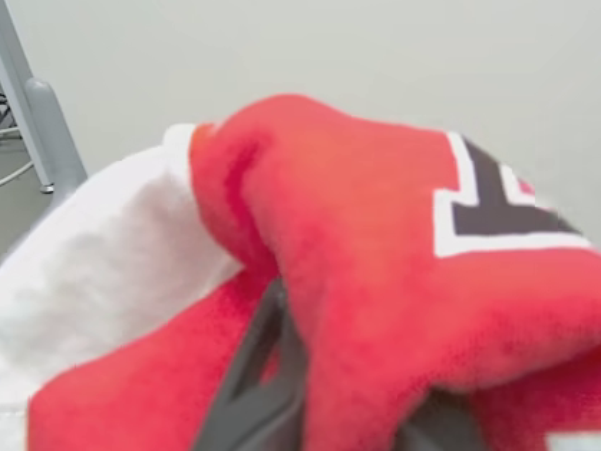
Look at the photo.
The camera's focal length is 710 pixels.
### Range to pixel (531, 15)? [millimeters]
It's roughly 588 millimeters from the lens.

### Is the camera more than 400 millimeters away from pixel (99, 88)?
yep

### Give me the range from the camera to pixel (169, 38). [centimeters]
Maybe 76.0 centimeters.

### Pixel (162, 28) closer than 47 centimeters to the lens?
nope

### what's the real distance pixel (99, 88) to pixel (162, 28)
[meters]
About 0.137 meters, straight-line.

